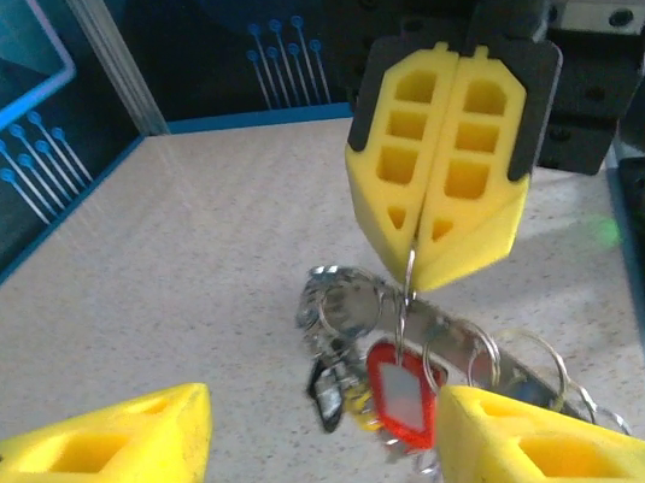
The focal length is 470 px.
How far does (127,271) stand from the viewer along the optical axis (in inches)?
21.79

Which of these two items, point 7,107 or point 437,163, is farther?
point 7,107

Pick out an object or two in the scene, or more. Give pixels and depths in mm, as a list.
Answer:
- red key (400, 392): 134 mm

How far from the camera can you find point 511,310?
380mm

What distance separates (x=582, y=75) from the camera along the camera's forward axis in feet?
0.482

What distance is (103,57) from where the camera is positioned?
0.787 metres

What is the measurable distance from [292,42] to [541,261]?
1.649 feet

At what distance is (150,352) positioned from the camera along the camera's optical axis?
1.470 feet

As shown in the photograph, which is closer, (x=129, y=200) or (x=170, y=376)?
(x=170, y=376)

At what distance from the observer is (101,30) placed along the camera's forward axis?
2.506ft

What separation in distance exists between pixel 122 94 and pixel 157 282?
47.0 cm

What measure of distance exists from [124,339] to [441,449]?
17.53 inches

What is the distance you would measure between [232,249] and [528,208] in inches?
12.44

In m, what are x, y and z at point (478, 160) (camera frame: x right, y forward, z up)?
(0.040, 0.121, 0.021)

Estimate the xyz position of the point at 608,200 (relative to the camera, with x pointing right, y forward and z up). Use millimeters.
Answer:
(269, 441, 39)

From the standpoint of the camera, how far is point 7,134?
2.144ft

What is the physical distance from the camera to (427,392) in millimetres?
129

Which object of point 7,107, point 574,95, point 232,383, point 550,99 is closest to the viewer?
point 550,99
